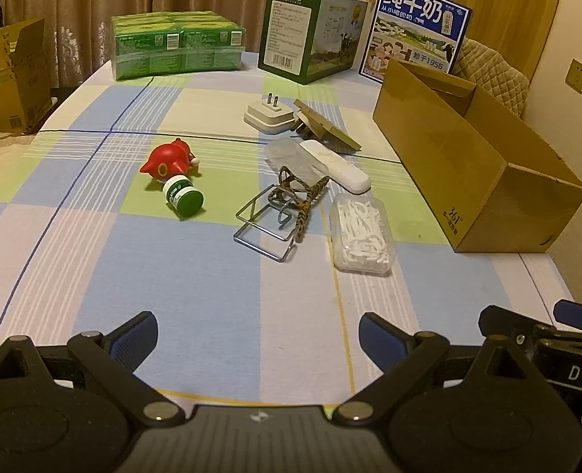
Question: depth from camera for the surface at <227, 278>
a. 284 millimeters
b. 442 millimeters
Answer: a. 284 millimeters

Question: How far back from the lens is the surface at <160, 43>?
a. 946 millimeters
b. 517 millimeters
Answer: b. 517 millimeters

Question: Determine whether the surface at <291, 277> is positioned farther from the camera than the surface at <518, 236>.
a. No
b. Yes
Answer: a. No

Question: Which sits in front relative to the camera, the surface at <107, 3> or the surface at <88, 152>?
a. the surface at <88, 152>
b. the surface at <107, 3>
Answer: a. the surface at <88, 152>

